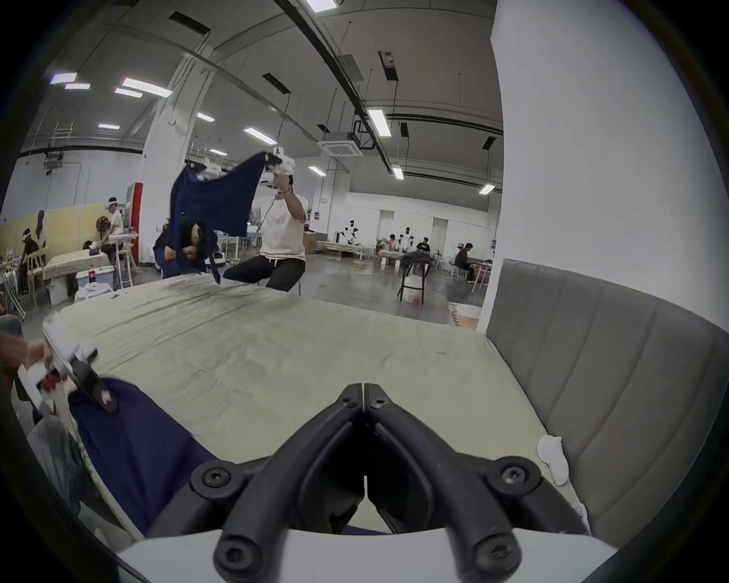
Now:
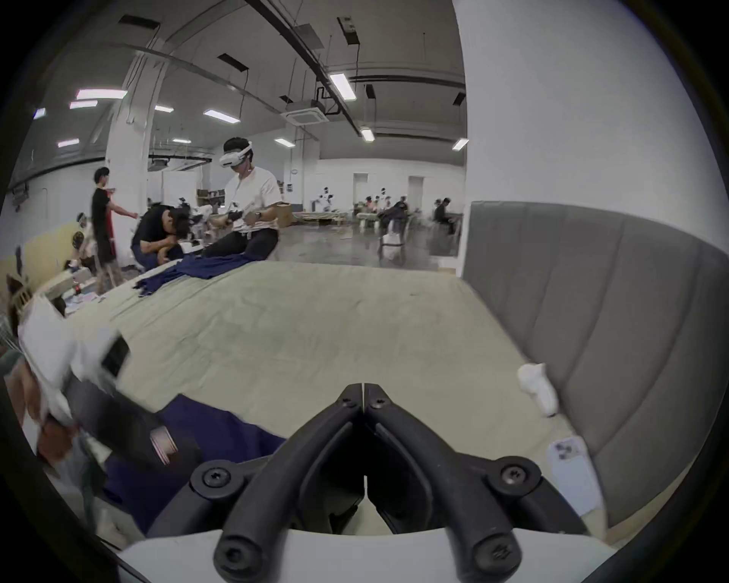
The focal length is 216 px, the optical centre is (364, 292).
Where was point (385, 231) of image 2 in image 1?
[407, 272]
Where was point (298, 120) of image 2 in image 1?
[333, 150]
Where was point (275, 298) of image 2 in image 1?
[300, 339]
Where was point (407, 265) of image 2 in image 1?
[427, 312]
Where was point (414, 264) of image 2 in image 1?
[432, 310]
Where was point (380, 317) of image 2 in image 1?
[407, 376]
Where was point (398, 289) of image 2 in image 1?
[425, 344]
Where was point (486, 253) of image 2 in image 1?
[516, 316]
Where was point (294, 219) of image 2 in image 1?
[317, 247]
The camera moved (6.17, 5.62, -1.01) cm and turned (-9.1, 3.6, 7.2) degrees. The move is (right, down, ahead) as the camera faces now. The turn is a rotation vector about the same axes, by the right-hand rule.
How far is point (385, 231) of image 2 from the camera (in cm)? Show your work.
Match in image 1: (407, 272)
Lens distortion: small
Corrected for the turn = (407, 272) rotated by (9.1, -3.6, -7.2) degrees = (389, 232)
Parallax in x = 389 - 385 = 4 px, too small to triangulate
Depth by eye: about 324.6 cm
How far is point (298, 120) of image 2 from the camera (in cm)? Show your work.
Match in image 1: (333, 150)
Lens distortion: too large to triangulate
Depth by eye: about 448.2 cm
